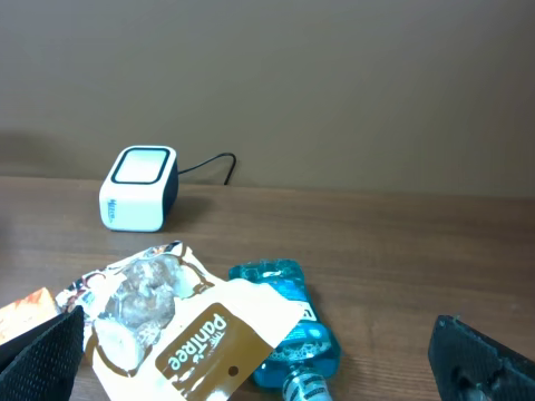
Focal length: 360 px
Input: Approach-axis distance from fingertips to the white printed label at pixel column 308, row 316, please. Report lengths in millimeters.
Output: 164 millimeters
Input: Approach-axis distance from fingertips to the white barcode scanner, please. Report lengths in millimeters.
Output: 373 millimeters
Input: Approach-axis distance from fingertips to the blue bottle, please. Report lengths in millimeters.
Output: 124 millimeters
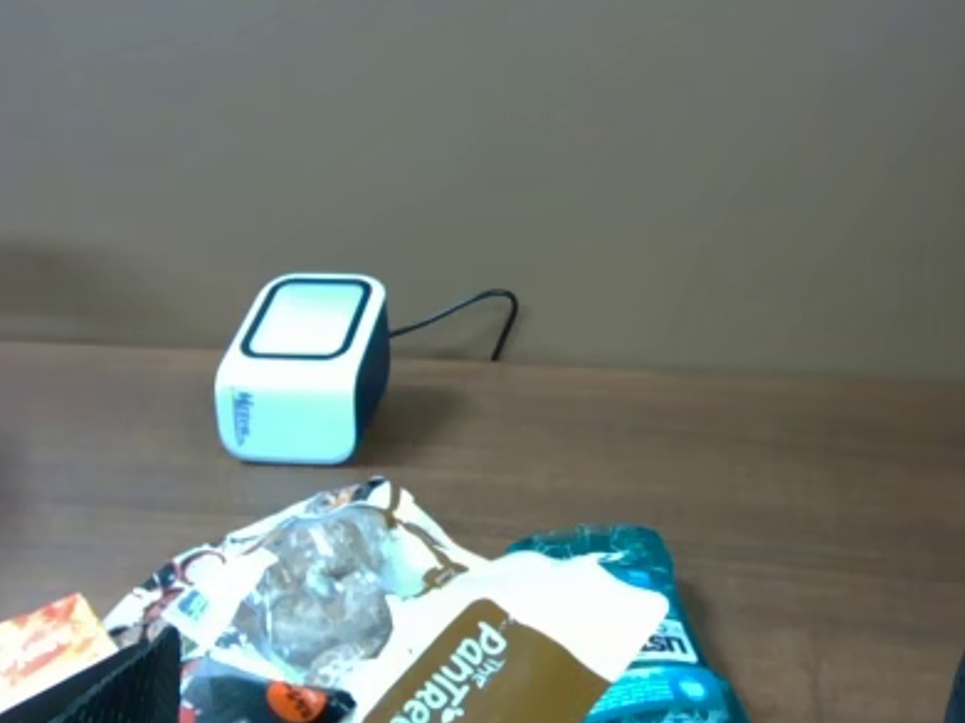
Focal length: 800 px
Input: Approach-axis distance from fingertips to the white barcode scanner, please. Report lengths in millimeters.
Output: 373 millimeters
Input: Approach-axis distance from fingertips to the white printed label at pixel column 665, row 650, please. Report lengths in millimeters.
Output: 164 millimeters
